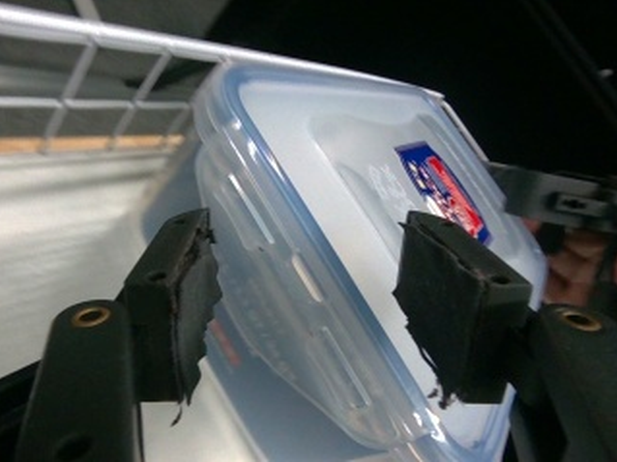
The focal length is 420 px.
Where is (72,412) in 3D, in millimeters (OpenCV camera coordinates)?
(-29, 23, 49)

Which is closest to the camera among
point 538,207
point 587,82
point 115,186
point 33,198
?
point 538,207

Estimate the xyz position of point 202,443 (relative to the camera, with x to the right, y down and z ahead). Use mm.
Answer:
(-82, 163, 314)

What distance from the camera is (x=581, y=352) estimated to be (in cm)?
6.5

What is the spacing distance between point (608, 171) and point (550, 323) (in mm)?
1053

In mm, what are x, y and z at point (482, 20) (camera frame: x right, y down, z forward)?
(377, -461, 950)

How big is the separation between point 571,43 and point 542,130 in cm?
17.6

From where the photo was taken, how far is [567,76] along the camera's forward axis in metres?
0.923

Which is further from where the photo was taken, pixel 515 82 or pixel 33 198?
pixel 515 82

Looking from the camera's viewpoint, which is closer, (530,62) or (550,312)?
(550,312)

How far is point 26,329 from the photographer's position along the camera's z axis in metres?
0.265

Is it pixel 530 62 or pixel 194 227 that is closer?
pixel 194 227

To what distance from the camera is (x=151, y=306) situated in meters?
0.073

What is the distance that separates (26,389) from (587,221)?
0.887ft

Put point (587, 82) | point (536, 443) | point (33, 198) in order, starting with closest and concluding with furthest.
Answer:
point (536, 443), point (33, 198), point (587, 82)

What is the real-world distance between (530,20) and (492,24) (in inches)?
2.84

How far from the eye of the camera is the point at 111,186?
14.62 inches

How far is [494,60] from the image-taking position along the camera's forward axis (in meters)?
0.966

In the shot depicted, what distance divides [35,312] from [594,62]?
109.1 centimetres

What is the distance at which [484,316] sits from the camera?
0.262 feet

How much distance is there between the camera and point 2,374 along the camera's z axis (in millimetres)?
242

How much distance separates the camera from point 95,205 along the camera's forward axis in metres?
0.351

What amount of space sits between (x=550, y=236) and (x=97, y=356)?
31.8cm
